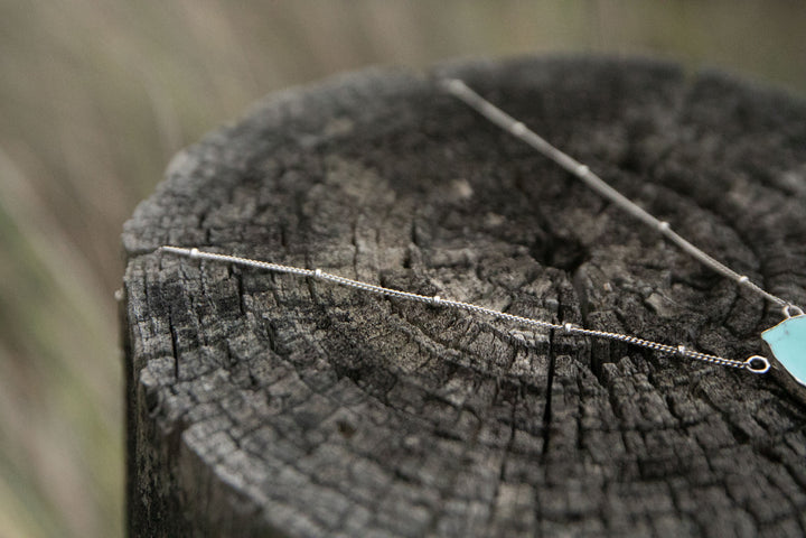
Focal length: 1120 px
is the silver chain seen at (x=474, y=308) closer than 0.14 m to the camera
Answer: no
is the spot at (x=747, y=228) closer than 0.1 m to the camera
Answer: no
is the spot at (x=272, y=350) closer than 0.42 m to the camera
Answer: yes
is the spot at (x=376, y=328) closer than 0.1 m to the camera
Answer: no
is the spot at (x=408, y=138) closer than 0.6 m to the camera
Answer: yes
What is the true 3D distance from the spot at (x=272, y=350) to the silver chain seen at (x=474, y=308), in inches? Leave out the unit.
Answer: 1.4
